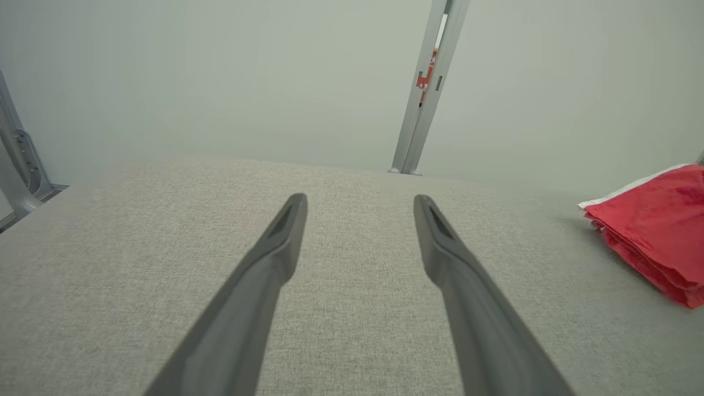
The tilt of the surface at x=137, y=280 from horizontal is 0°.
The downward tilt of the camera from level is 34°.
